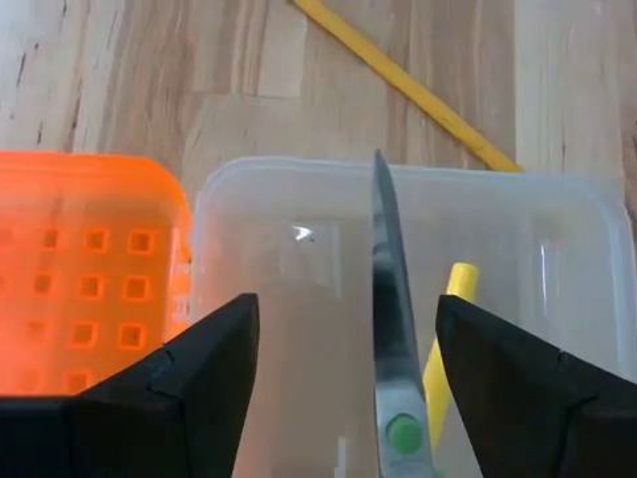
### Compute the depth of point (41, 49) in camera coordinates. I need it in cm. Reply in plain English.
Relative to the camera, point (41, 49) sits at a depth of 17.4 cm.

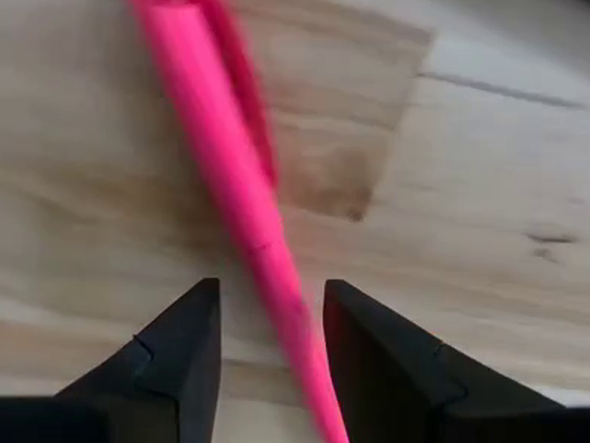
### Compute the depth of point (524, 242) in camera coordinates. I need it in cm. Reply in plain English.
Relative to the camera, point (524, 242) sits at a depth of 13.1 cm.

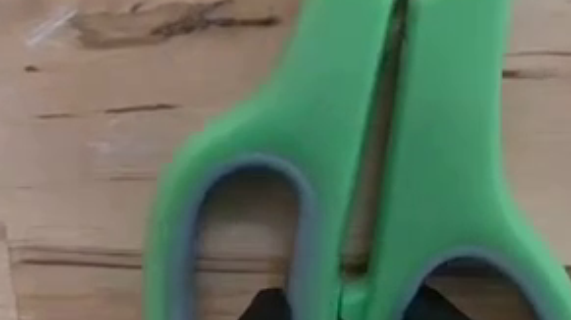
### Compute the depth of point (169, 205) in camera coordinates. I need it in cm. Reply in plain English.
Relative to the camera, point (169, 205) sits at a depth of 10.2 cm.

